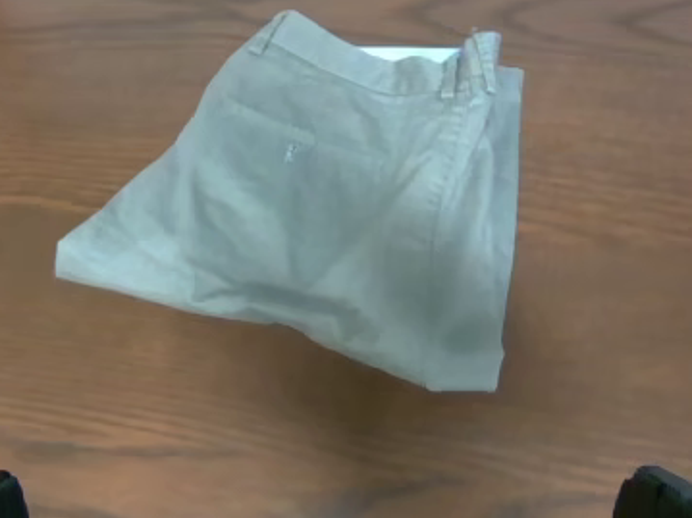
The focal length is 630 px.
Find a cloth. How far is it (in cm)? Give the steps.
Location: (315, 220)
Endpoints: (137, 176), (514, 217)
Size in pixels = sqrt((514 - 137)^2 + (217 - 176)^2) = 379 px
Real size ≈ 29.2 cm
Depth = focal length * real size / size in pixels = 630 * 29.2 / 379 = 48.5 cm
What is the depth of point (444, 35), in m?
0.584
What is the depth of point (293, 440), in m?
0.417
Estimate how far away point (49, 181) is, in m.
0.540
